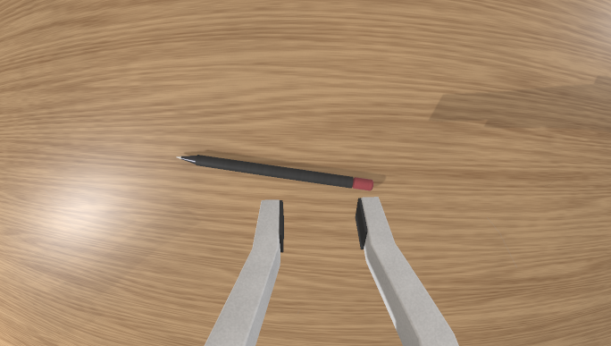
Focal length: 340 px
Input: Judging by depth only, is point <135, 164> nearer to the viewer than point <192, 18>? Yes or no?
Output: no
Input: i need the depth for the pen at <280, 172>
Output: 20.0 centimeters
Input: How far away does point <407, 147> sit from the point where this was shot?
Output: 19.6 centimeters
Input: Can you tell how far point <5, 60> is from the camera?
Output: 19.9 centimeters
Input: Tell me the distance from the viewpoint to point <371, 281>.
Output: 22.4 centimeters
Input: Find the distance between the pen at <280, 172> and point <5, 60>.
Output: 26.7 centimeters
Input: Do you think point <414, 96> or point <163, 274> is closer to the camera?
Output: point <414, 96>
